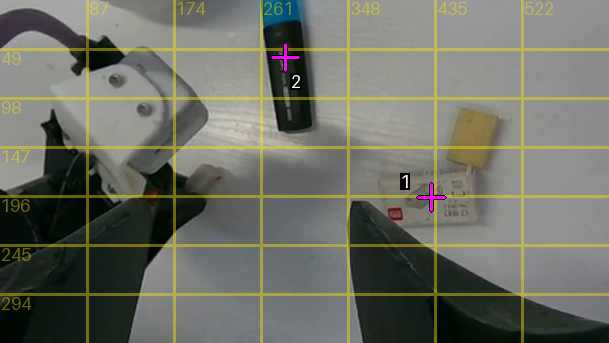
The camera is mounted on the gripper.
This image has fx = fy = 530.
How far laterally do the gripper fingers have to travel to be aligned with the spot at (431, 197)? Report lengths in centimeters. right: 10.0 cm
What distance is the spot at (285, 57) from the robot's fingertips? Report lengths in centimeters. approximately 22.0 cm
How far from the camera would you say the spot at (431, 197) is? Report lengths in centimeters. approximately 30.6 cm
